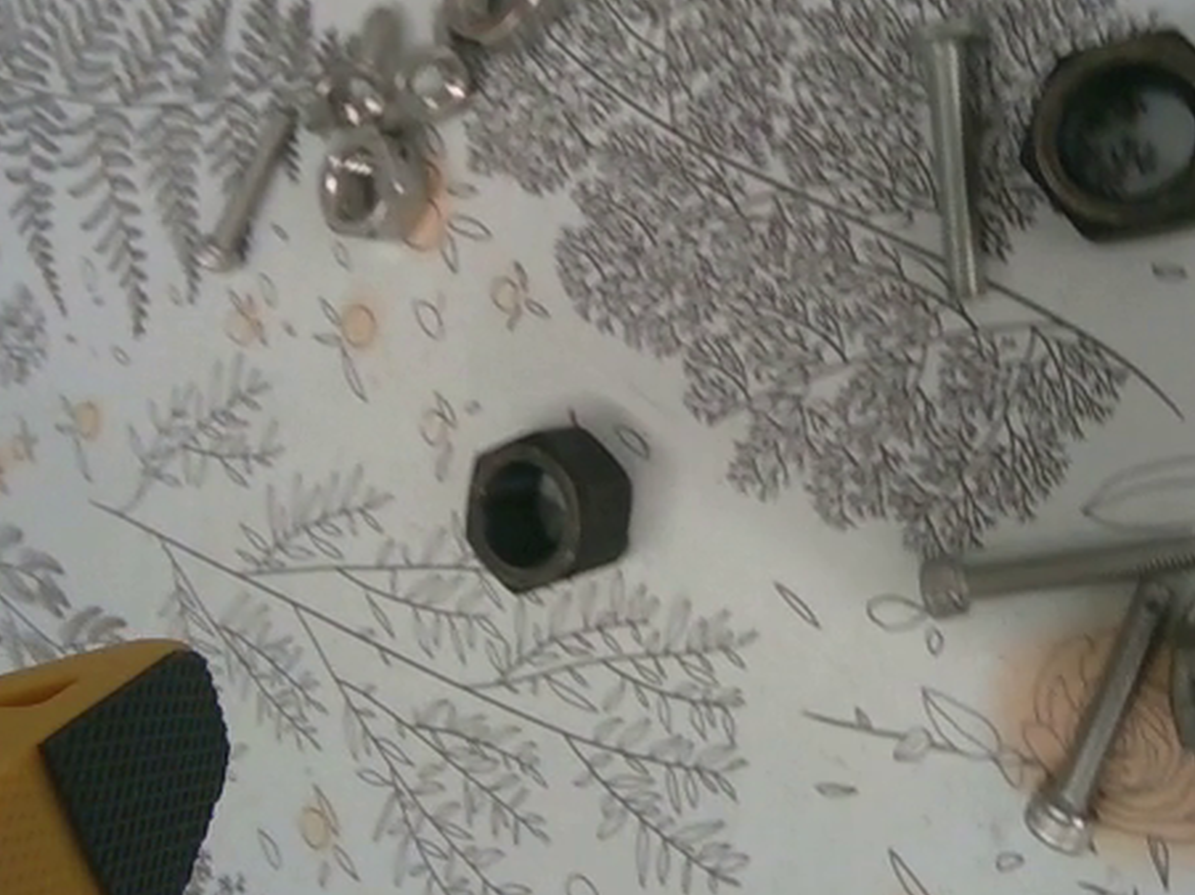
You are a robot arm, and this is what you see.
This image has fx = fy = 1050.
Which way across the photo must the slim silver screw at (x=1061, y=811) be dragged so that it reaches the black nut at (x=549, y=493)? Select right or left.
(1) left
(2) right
1

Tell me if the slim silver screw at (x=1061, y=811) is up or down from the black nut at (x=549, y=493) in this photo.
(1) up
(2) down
2

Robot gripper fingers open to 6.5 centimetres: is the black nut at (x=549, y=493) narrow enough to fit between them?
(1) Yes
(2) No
1

